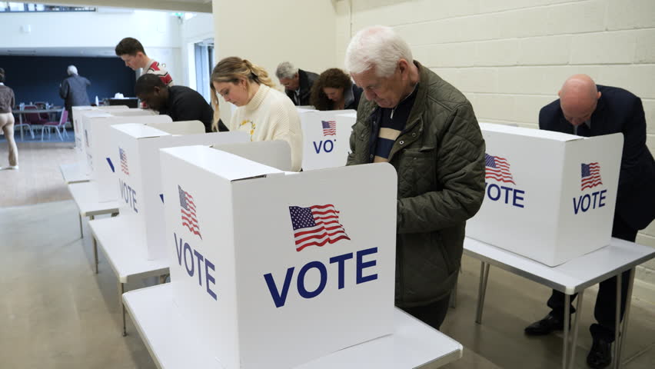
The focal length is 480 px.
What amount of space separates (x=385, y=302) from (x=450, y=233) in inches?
11.7

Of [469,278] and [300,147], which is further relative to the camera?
[469,278]

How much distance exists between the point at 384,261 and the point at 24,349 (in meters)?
2.08

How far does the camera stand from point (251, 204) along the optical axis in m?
0.82

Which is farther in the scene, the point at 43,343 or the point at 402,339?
the point at 43,343

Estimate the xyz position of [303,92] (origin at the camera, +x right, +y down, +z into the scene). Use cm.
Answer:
(-20, -74, 387)

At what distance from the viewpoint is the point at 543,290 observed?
2801 mm

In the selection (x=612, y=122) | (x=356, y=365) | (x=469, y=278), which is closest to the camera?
(x=356, y=365)

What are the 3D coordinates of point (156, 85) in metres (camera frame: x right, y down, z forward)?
(-0.91, -0.52, 2.53)

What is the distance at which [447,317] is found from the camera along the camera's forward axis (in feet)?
8.29

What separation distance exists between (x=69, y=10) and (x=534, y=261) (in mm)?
11110

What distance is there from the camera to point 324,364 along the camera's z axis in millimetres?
984

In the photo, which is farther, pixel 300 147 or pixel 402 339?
pixel 300 147

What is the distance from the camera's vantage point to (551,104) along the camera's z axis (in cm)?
207

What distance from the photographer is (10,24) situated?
31.3ft

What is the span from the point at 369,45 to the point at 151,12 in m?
10.6

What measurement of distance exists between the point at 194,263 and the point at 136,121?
1.60m

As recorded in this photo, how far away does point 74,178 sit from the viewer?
124 inches

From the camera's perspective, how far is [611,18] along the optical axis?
2.66 m

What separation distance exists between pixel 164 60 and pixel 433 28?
8305mm

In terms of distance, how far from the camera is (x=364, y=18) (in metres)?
4.85

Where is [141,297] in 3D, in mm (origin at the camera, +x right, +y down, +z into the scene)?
(-496, 300, 1271)

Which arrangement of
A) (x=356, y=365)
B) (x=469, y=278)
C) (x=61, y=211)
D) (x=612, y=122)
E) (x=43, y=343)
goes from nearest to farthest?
(x=356, y=365) → (x=612, y=122) → (x=43, y=343) → (x=469, y=278) → (x=61, y=211)
